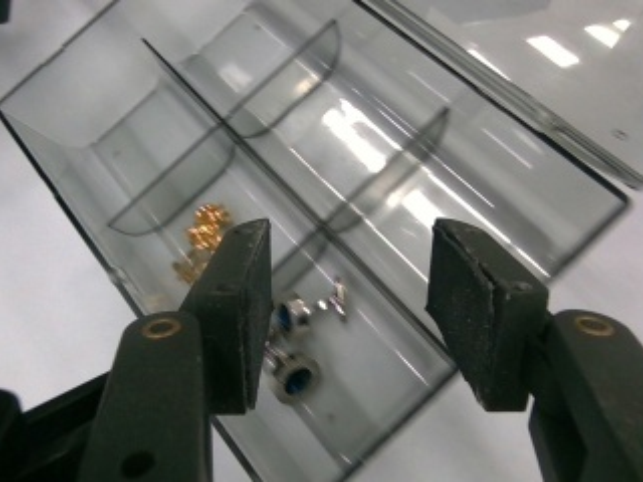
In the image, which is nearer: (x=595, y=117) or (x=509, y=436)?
(x=509, y=436)

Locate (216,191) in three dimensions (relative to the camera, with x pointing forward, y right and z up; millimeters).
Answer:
(186, -45, 21)

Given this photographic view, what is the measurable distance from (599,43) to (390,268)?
4.89 inches

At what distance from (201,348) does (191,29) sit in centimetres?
19.7

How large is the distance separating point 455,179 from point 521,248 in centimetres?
3.5

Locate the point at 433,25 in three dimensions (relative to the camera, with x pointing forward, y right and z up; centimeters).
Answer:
(19.1, 4.9, 9.5)

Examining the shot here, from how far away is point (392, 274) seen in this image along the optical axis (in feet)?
0.53

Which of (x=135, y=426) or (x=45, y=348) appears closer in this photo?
(x=135, y=426)

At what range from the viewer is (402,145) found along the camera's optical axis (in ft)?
0.57

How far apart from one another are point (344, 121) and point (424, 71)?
0.129 ft

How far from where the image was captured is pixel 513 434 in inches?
5.57

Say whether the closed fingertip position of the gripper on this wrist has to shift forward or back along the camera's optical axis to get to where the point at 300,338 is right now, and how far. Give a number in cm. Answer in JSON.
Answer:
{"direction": "forward", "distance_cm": 4.9}

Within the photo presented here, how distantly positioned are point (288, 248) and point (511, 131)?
9.8cm

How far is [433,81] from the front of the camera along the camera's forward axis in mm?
178

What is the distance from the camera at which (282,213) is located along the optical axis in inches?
6.96

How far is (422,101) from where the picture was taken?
0.581 ft

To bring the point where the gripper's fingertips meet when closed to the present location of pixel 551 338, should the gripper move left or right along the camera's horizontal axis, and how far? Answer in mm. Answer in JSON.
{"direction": "right", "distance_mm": 25}

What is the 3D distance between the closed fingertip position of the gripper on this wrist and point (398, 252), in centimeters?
5.5

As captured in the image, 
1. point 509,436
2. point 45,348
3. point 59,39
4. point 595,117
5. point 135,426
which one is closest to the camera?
point 135,426

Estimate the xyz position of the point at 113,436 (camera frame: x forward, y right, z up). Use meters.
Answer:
(0.050, -0.024, -0.023)

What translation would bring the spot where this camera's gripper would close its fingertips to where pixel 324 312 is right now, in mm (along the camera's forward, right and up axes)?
(50, -9, -20)

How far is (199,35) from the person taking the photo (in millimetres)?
213

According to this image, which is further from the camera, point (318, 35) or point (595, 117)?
point (318, 35)

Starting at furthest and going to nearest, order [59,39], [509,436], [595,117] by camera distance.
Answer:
[59,39] > [595,117] > [509,436]

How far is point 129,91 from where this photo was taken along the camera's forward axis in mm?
213

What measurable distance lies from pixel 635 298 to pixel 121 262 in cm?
19.1

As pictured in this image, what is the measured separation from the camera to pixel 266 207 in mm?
179
